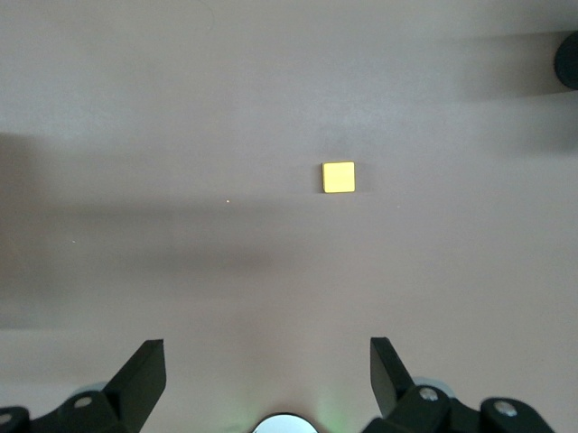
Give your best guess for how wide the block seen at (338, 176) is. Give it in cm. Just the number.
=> 5.7
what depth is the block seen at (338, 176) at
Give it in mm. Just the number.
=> 584
